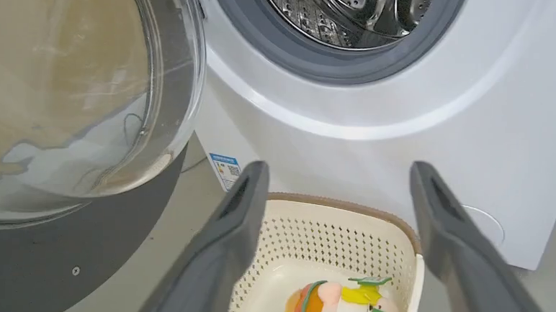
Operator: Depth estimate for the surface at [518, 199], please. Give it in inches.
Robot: 16 inches
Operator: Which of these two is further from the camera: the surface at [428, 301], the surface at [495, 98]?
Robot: the surface at [428, 301]
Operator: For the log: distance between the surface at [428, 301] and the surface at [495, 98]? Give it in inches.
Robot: 13 inches
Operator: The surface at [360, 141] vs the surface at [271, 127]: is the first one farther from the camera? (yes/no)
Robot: no
